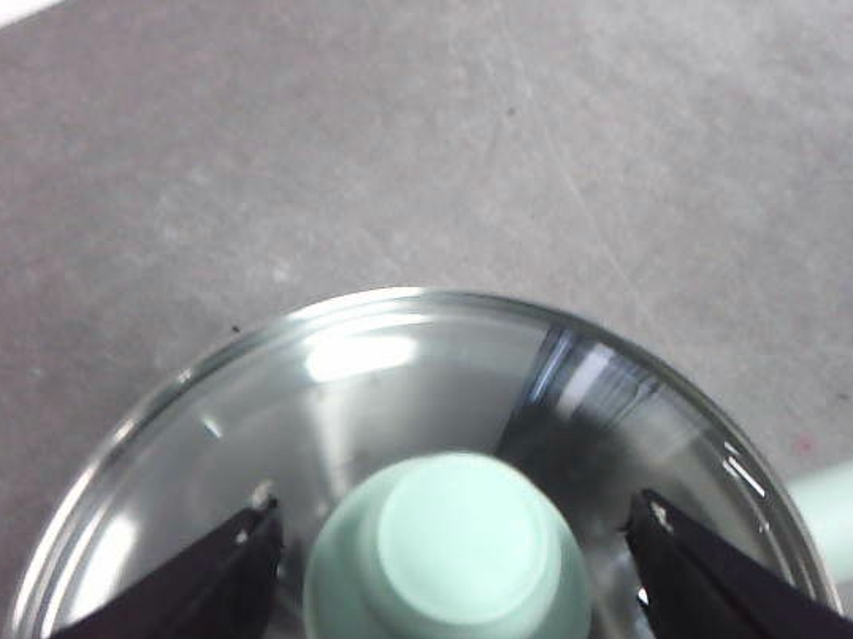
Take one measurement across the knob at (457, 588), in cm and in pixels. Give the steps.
Actual size ≈ 5.0 cm
Endpoints: (303, 588), (589, 588)
Size in the image = 589 - 303 = 286 px
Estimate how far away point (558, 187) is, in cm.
41.9
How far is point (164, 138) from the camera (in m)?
0.414
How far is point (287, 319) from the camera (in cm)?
17.5
